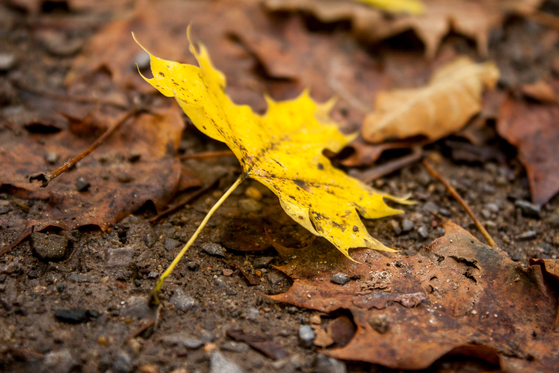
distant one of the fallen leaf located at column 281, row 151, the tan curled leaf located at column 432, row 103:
the tan curled leaf
